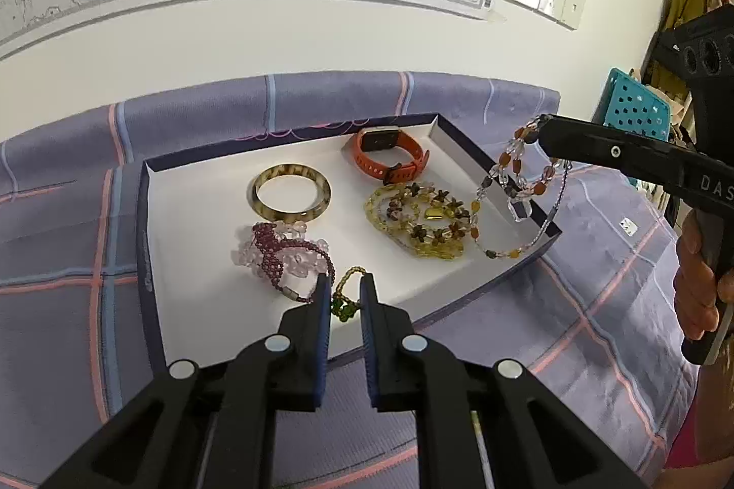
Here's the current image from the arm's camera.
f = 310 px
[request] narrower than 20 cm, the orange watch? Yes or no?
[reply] yes
